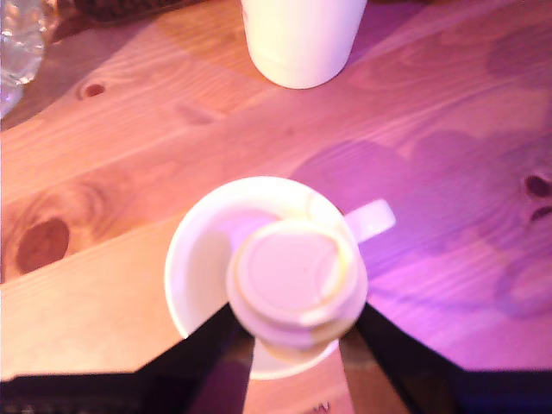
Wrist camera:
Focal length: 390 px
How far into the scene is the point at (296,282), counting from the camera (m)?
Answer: 0.091 meters
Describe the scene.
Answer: A dark two-fingered gripper holds a pale, round-topped object above a white mug on a wooden table. Another white cup-like object stands near the top, with part of a clear glass-like item at the top left. Pink and purple light falls across the table.
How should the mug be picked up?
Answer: Move the held object clear first, then grip the mug by its handle and keep it upright.
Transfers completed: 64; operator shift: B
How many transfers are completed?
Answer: 64 transfers
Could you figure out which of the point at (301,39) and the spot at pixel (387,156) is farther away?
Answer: The spot at pixel (387,156)
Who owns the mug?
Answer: I can't tell from the photo who owns the mug.
